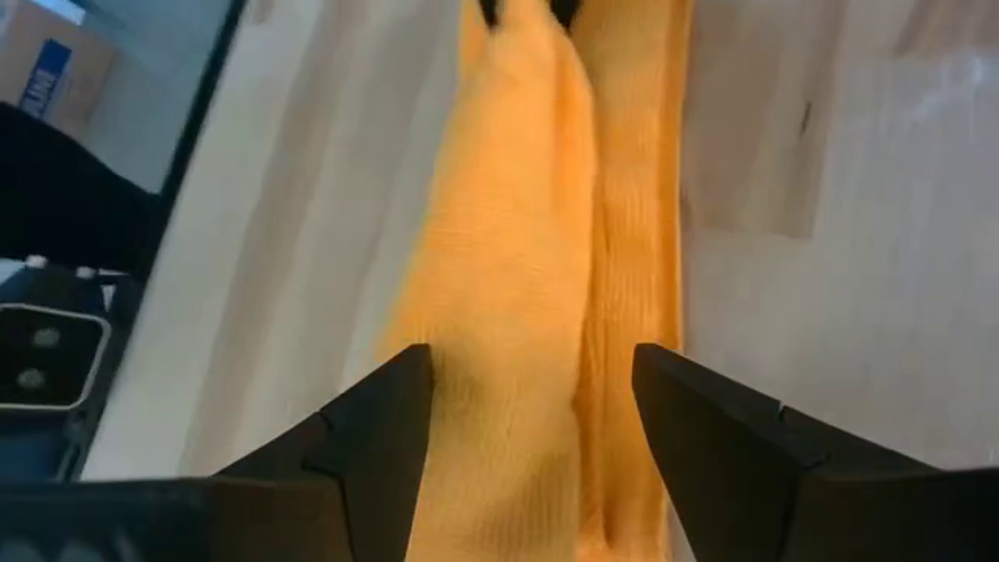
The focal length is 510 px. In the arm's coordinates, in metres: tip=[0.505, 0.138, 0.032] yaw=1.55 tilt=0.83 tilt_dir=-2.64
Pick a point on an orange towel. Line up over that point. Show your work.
Orange towel: at (515, 297)
Where the gripper would land: (573, 377)
Error right in the image ≈ -0.009 m
Error up in the image ≈ 0.018 m
Image right, in the arm's axes = (cos(yaw), sin(yaw)) = (cos(1.55), sin(1.55)) = (0.021, 1.000)
Image up, in the arm's axes = (-sin(yaw), cos(yaw)) = (-1.000, 0.021)
Move = error right × image right + error up × image up = -0.009 × (0.021, 1.000) + 0.018 × (-1.000, 0.021) = (-0.018, -0.009) m
Goal = tip + move = (0.505, 0.138) + (-0.018, -0.009) = (0.487, 0.129) m
Length of the move = √((-0.018)² + (-0.009)²) = 0.02012 m
Lined up before moving (within 0.02 m)? 0.02012 ≥ 0.02, so no
